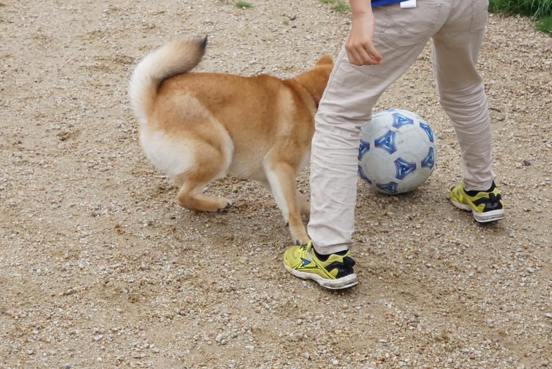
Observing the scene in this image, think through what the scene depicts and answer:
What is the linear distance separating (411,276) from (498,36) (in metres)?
3.51

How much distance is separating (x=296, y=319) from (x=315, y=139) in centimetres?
83

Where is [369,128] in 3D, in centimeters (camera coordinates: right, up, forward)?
(55, 33, 358)

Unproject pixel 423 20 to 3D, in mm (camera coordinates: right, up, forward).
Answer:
(608, 675, 2518)

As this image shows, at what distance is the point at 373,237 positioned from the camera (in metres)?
3.47

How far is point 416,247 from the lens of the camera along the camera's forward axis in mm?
3396

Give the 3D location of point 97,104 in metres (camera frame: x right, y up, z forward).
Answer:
(-1.36, 0.61, 4.74)

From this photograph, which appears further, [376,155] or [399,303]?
[376,155]

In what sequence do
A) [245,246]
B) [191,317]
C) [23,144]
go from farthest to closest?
[23,144] > [245,246] > [191,317]

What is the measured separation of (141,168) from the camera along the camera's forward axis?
4.10 metres

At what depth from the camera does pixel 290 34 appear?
18.9 feet

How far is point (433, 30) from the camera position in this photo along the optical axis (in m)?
2.58

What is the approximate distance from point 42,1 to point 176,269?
4200mm

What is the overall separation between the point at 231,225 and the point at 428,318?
1.28 m

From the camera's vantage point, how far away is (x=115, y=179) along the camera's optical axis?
3.98m

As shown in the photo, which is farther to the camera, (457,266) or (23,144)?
(23,144)

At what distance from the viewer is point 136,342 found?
269 cm

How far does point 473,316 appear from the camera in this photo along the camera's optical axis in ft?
9.51

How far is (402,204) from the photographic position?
3759mm

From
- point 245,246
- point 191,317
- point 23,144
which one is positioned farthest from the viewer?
point 23,144

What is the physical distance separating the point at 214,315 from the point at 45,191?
1.55 meters

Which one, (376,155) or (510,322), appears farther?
(376,155)

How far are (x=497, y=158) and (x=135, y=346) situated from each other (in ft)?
9.16
